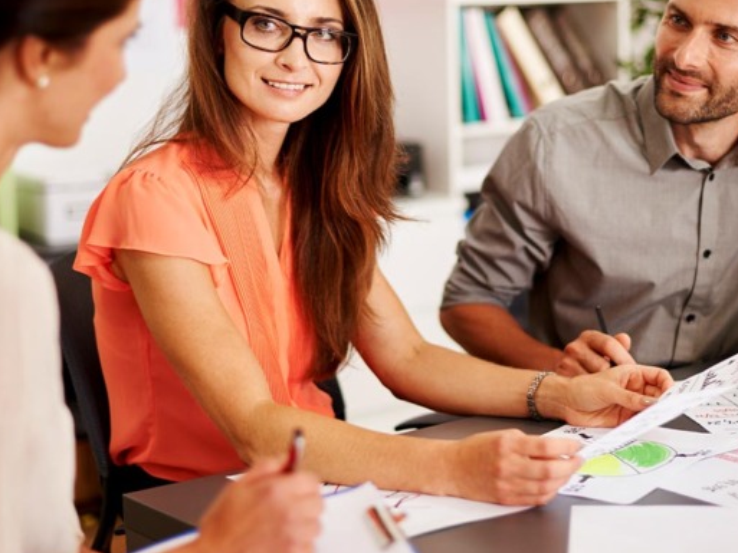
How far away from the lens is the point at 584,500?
145cm

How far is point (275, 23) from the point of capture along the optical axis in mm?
1890

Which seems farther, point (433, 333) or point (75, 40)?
point (433, 333)

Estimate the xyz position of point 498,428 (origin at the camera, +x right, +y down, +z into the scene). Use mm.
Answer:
(183, 215, 1775)

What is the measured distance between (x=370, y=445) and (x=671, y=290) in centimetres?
103

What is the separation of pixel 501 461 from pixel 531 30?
314cm

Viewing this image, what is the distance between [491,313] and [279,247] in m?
0.56

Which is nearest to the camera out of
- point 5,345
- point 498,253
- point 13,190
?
point 5,345

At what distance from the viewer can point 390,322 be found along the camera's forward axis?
2051mm

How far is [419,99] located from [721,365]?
262cm

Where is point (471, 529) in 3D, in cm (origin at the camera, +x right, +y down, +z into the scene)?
(11, 28, 137)

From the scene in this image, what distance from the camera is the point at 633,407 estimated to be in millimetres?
1698

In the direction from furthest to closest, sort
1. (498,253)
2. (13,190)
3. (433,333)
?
(433,333)
(13,190)
(498,253)

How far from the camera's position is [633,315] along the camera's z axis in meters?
2.39

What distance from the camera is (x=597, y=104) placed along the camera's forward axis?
2450 millimetres

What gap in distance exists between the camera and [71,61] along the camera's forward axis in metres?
1.15

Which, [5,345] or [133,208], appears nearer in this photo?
[5,345]

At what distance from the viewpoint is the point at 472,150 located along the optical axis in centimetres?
458

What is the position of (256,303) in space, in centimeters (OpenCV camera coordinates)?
(-17, 4, 189)

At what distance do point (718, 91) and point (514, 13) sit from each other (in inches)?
81.3

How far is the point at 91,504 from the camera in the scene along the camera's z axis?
141 inches

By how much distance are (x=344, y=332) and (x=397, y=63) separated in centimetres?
240

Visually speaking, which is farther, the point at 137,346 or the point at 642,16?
the point at 642,16
